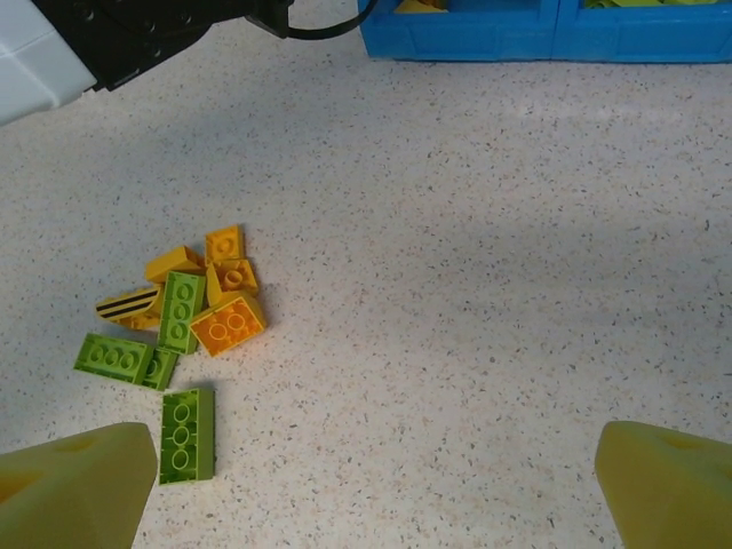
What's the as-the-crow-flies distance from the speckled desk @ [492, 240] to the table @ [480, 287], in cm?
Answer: Close to 3.8 centimeters.
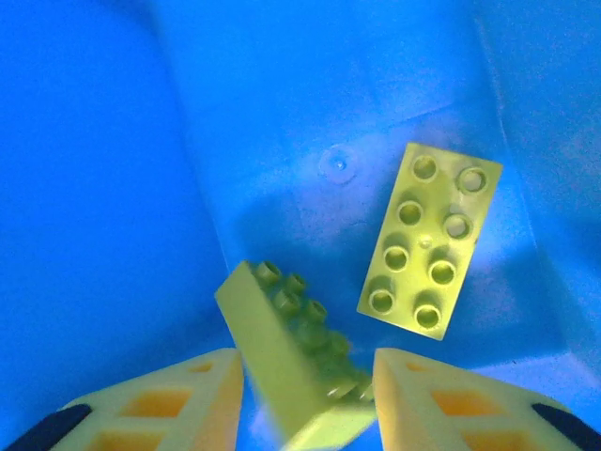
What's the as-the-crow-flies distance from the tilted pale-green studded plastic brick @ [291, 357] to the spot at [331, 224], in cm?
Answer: Close to 5.8 centimeters.
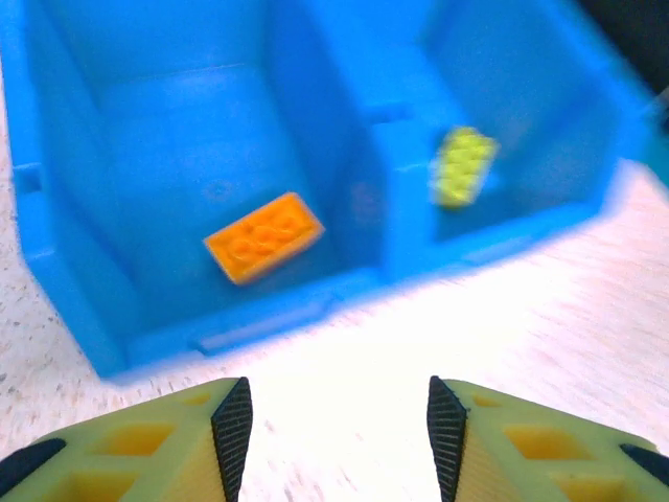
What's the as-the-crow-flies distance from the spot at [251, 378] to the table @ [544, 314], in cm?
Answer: Close to 20.5 centimeters.
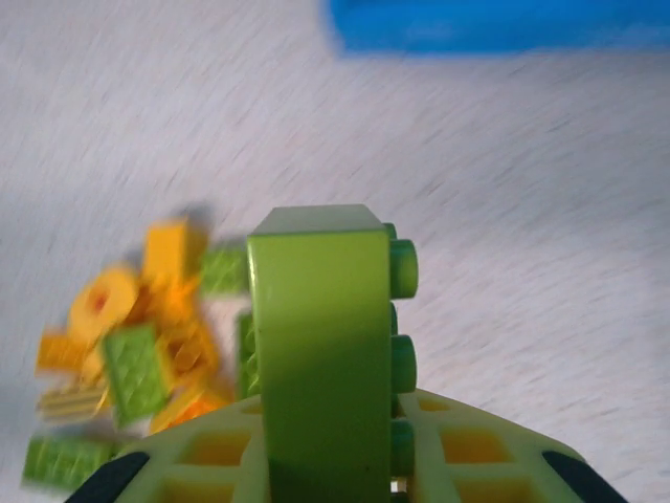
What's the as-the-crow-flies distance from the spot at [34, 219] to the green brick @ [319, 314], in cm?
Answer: Close to 40.9 centimeters.
